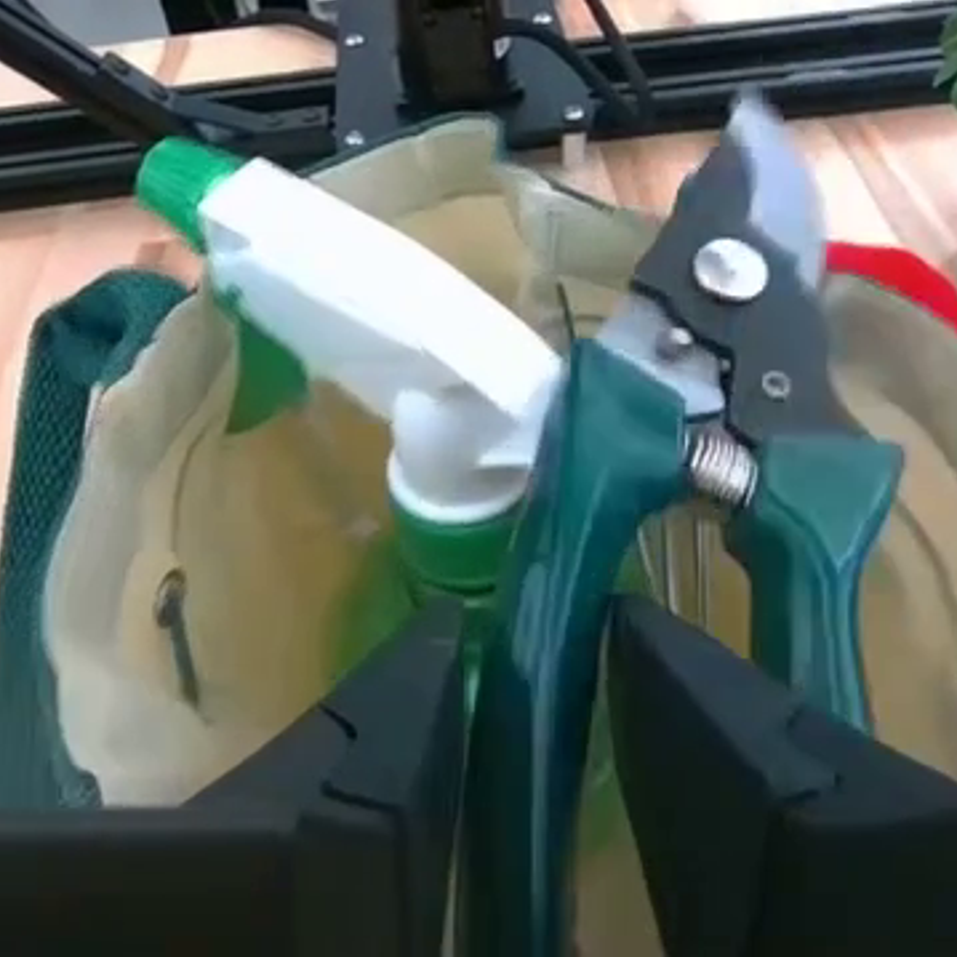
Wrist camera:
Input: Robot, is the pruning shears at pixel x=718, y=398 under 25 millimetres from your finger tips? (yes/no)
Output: no
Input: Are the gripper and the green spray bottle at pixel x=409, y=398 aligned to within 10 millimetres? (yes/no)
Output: no
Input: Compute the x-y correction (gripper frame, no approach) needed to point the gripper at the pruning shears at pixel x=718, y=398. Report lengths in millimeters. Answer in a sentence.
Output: Move 27 millimetres to the right and 23 millimetres up.
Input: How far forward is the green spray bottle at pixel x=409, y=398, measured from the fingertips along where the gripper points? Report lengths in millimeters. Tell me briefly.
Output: Looks like 34 millimetres.
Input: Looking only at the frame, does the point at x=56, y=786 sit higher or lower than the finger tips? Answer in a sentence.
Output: The point at x=56, y=786 is lower in the frame.
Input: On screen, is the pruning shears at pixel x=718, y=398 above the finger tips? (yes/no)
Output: Yes.
